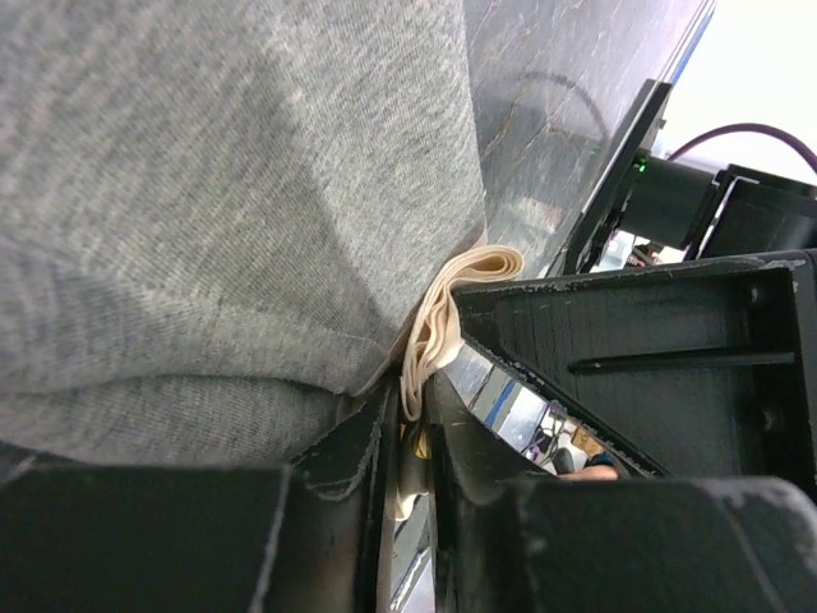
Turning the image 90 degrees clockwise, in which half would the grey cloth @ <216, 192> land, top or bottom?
top
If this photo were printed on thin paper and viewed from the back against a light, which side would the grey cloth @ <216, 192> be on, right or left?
right
